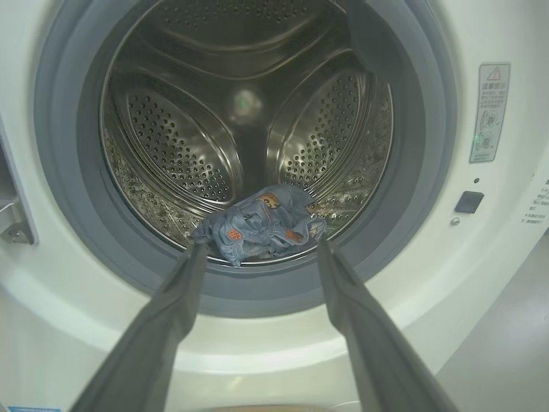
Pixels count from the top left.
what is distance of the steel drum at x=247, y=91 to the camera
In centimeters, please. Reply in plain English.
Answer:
The range from the camera to the steel drum at x=247, y=91 is 48.7 cm.
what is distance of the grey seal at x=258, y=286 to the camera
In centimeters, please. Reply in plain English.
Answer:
The range from the camera to the grey seal at x=258, y=286 is 31.2 cm.
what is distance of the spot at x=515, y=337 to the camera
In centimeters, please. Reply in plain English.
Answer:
The range from the camera to the spot at x=515, y=337 is 72.2 cm.
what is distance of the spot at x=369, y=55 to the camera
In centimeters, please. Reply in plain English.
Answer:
The range from the camera to the spot at x=369, y=55 is 22.4 cm.
